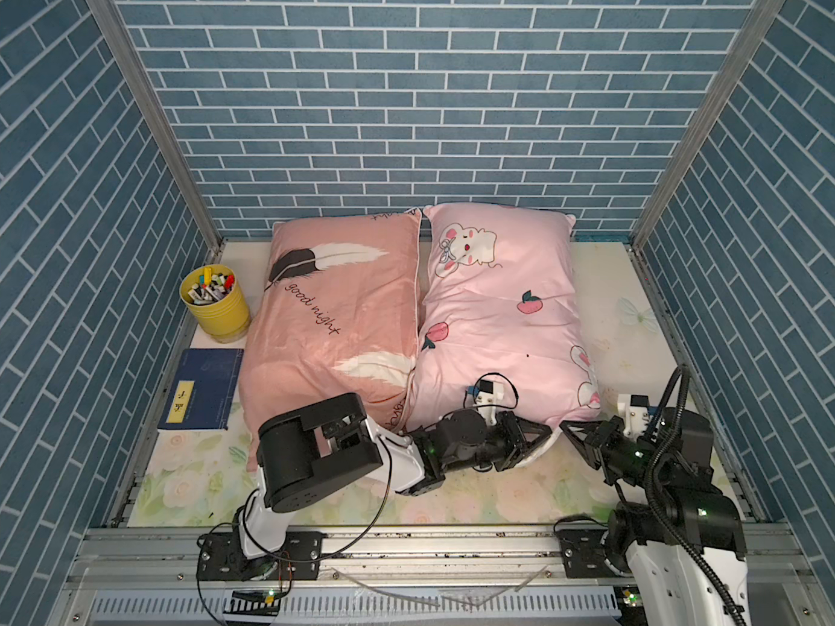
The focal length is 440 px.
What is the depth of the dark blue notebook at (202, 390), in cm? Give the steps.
Opposite edges: (172, 383), (232, 396)
Actual size ≈ 13.4 cm
Size in pixels = √((232 − 172)² + (396 − 383)²) = 61 px
Depth = focal length × actual size / size in pixels = 440 × 13.4 / 61 = 96.7 cm
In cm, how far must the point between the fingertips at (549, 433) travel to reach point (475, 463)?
15.0
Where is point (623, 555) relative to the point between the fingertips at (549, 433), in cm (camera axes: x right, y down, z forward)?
8.0, 14.9, -10.2
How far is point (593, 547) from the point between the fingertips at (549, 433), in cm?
19.8
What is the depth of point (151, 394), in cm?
98.0
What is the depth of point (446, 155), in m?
1.065
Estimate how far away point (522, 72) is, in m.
0.911
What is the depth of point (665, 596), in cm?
58.7
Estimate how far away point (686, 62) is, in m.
0.898
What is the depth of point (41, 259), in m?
0.680
